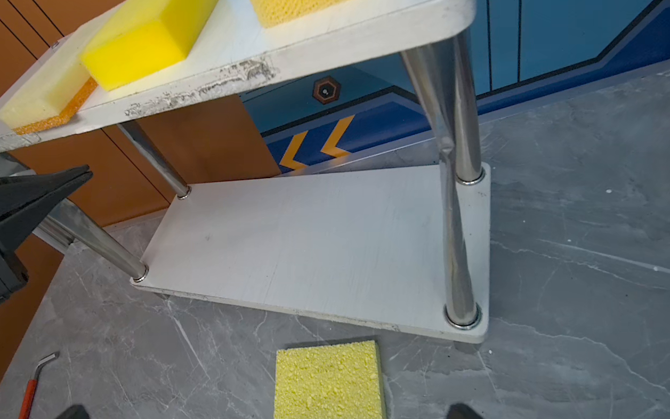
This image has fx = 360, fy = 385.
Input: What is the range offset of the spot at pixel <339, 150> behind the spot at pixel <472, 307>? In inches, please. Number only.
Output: 13
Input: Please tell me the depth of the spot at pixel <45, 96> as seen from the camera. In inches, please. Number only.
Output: 8
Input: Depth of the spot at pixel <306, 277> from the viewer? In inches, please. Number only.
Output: 17
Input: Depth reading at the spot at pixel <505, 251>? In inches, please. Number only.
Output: 18
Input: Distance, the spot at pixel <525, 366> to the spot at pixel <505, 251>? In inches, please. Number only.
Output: 5
